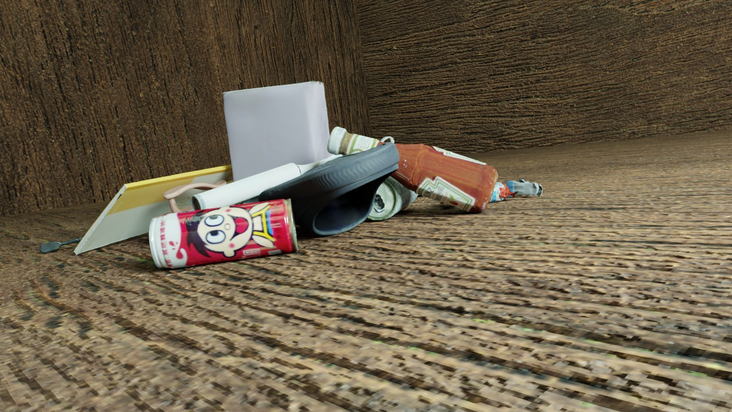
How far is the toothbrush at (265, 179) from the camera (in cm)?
67.2
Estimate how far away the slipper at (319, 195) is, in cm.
57.8
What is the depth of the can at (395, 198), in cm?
72.4
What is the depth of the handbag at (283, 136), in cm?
76.9
